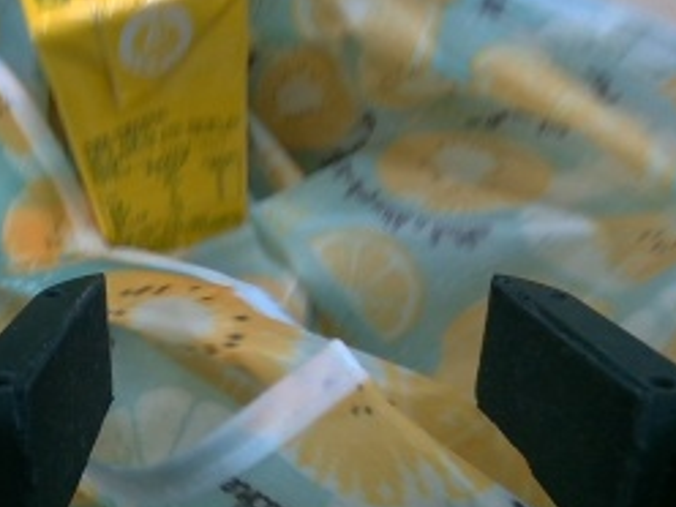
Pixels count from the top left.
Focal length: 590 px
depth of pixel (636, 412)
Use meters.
0.073 m
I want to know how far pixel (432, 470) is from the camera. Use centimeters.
8.7 cm
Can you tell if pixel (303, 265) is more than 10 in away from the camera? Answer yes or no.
no
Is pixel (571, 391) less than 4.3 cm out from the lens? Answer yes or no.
no
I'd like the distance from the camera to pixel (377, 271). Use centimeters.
19.5 cm
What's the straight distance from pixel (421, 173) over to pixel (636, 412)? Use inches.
6.1 in
